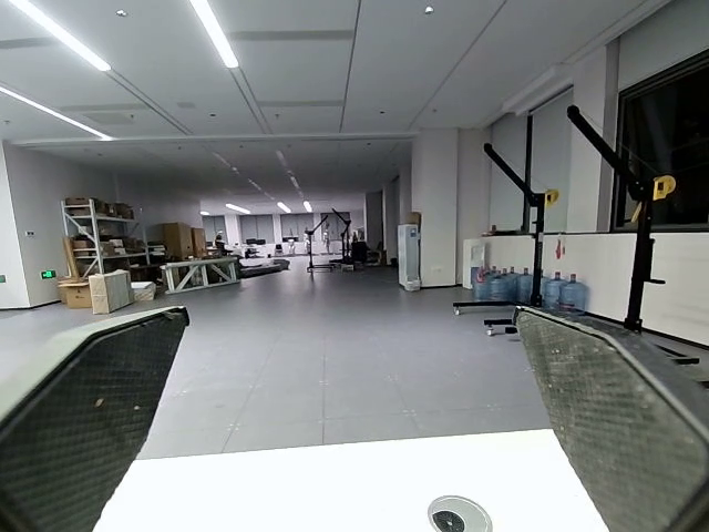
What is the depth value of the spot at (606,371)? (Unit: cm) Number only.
6.3
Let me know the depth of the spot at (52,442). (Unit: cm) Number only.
5.4
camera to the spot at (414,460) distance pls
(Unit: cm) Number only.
40.6
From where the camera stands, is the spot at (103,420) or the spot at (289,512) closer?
spot at (103,420)
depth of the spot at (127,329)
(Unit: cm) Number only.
7.2
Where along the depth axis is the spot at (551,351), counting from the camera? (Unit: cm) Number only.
8.0
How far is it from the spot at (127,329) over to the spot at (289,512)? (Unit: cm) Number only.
34.3
